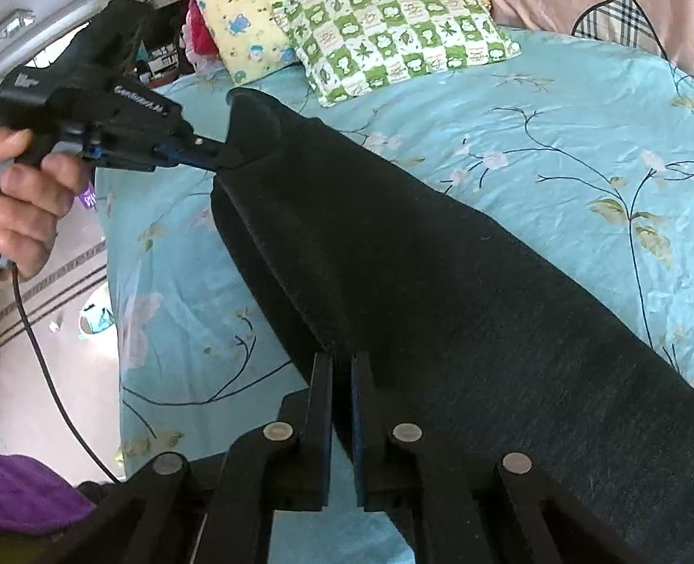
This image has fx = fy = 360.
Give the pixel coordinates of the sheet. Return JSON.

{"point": [603, 149]}

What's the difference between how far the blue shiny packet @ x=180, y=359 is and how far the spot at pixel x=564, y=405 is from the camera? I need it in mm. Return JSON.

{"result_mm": null}

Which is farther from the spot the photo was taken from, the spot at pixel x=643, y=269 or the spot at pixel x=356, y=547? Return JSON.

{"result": "spot at pixel x=643, y=269"}

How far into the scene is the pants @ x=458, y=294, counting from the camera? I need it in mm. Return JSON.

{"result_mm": 168}

